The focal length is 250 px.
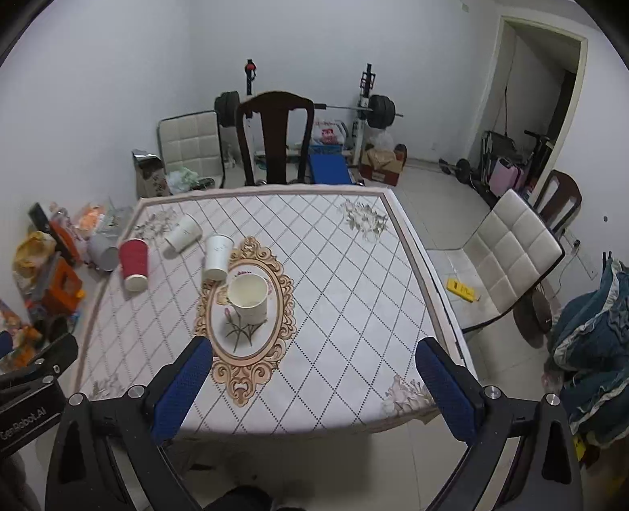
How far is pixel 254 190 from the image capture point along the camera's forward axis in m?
0.771

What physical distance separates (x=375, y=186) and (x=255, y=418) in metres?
2.141

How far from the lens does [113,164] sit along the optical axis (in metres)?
0.794

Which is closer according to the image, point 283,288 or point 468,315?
point 283,288

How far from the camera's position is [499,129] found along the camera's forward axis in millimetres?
2165

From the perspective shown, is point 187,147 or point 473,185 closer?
point 187,147

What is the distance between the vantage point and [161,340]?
420 mm

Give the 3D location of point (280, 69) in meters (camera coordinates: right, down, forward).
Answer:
(-0.296, -1.642, 1.722)

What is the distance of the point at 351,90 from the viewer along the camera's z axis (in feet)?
6.394

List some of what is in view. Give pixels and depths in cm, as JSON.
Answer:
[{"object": "white padded chair", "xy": [508, 252], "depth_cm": 80.4}]

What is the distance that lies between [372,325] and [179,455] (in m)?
0.702

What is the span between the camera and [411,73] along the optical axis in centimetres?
179.3

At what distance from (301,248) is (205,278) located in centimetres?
24.2

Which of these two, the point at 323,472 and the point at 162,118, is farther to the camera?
the point at 162,118

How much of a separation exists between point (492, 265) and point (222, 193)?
3.666 feet

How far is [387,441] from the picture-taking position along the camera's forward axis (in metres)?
0.837

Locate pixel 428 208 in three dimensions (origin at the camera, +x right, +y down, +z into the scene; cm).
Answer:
(101.1, -43.1, 202.6)

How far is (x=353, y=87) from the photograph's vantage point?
6.325 ft
